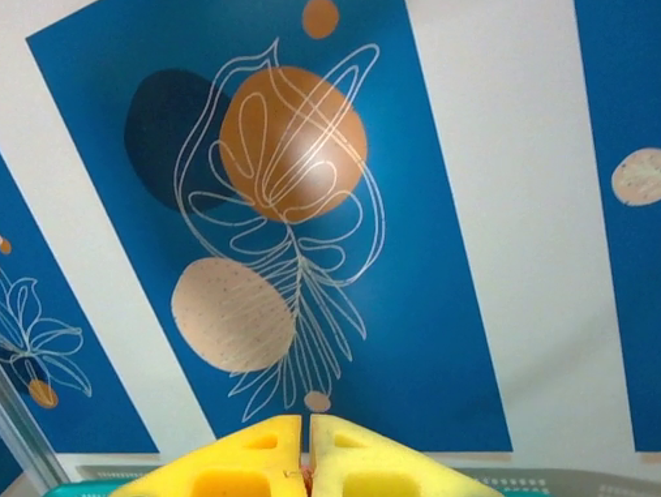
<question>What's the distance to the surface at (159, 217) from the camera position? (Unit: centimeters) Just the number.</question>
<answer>61.3</answer>
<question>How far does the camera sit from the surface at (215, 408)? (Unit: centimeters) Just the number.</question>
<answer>72.8</answer>
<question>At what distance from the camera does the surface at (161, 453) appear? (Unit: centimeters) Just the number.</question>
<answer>81.2</answer>
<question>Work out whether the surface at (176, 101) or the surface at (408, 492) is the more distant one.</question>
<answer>surface at (176, 101)</answer>
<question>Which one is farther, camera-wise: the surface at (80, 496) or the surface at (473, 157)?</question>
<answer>surface at (80, 496)</answer>
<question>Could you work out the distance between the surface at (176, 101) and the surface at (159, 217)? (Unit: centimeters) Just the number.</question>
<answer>14.5</answer>
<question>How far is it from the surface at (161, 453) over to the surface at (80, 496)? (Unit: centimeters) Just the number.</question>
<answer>17.2</answer>
